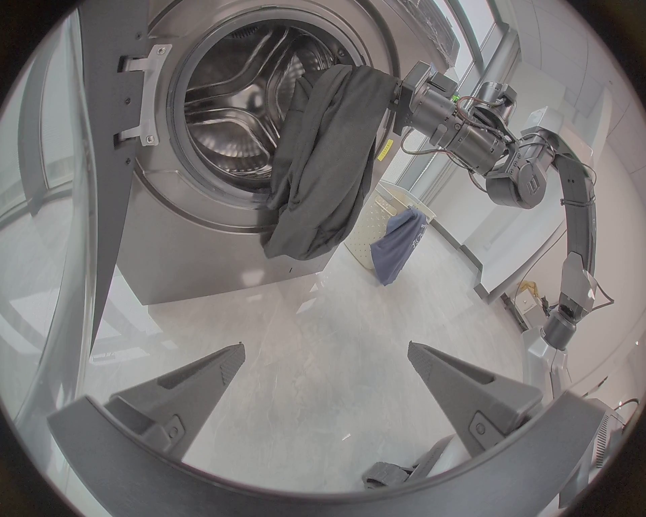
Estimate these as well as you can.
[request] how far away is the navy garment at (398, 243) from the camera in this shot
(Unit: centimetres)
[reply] The navy garment at (398, 243) sits about 63.4 centimetres away.
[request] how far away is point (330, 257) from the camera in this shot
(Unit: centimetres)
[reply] Point (330, 257) sits about 61.9 centimetres away.
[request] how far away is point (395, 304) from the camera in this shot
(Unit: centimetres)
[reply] Point (395, 304) sits about 74.2 centimetres away.
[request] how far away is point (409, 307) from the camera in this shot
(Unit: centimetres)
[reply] Point (409, 307) sits about 76.5 centimetres away.
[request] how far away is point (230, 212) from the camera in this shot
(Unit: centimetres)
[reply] Point (230, 212) sits about 29.1 centimetres away.
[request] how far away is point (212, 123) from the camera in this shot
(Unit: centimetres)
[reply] Point (212, 123) sits about 34.6 centimetres away.
